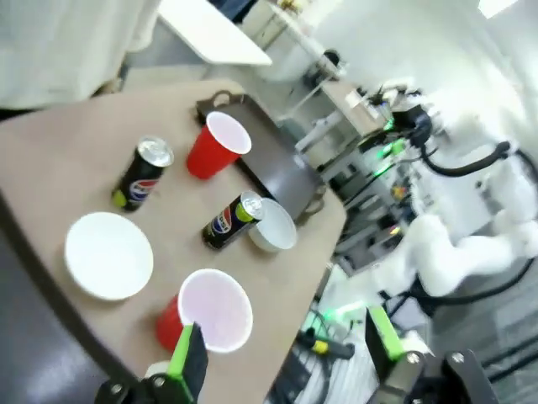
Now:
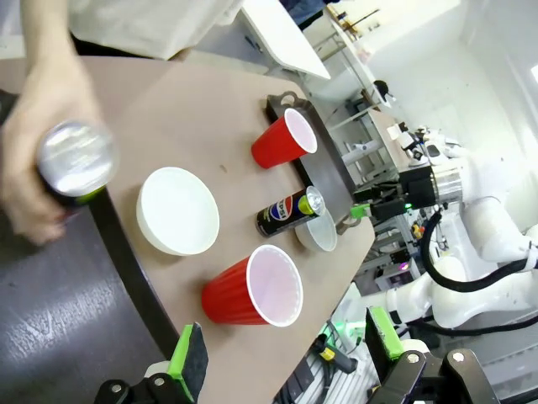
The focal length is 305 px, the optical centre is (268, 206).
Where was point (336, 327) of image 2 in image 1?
[325, 316]
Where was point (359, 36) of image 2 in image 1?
[300, 11]
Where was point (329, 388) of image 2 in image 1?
[331, 379]
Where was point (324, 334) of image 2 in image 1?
[312, 327]
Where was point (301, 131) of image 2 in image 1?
[230, 134]
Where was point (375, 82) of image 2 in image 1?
[325, 53]
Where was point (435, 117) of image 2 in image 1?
[394, 74]
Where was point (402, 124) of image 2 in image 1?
[359, 88]
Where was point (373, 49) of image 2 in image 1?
[316, 20]
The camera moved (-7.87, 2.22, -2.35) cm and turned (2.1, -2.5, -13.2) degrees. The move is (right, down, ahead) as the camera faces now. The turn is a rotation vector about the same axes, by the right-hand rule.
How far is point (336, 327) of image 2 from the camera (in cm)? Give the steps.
In image 1: (325, 316)
Lens distortion: too large to triangulate
Estimated depth ≈ 84.5 cm
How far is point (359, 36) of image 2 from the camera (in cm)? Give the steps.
In image 1: (300, 11)
Lens distortion: too large to triangulate
Estimated depth ≈ 316.3 cm
